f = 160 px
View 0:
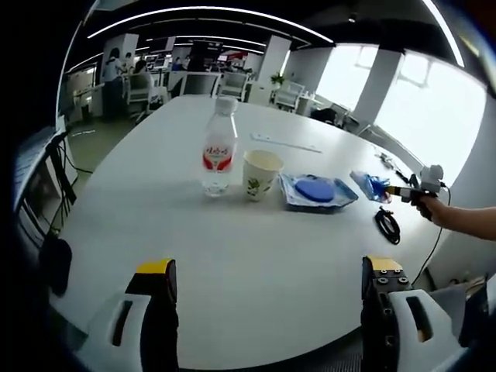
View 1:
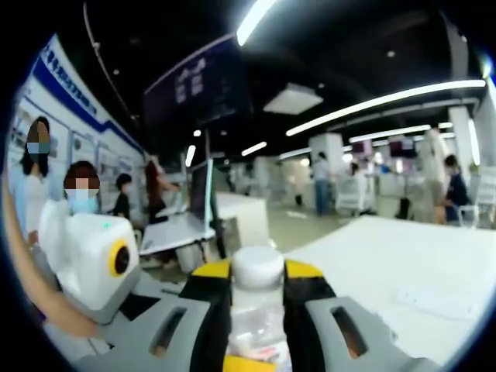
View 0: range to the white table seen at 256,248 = 24.3 cm
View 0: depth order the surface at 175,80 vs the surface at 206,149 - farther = the surface at 175,80
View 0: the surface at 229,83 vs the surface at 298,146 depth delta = 188.5 cm
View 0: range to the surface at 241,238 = 25.0 cm
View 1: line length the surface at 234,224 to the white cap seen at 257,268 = 194.9 cm
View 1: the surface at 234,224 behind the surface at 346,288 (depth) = 164.4 cm
